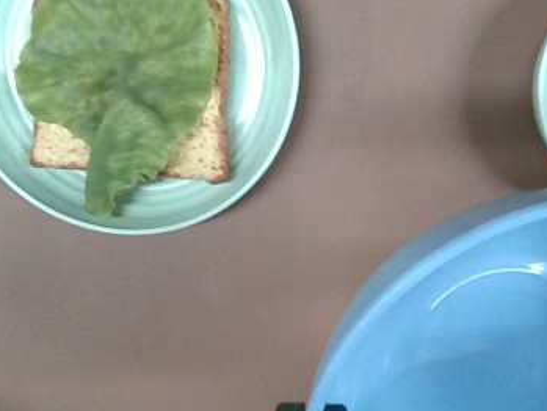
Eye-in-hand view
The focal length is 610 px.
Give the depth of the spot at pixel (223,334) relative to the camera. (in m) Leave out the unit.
0.412

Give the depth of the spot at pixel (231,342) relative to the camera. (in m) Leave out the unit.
0.413

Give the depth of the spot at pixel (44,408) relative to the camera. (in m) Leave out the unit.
0.432

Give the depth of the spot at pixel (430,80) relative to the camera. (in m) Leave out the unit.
0.373

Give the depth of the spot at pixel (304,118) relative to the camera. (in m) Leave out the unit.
0.383

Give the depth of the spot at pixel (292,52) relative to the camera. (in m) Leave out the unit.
0.351

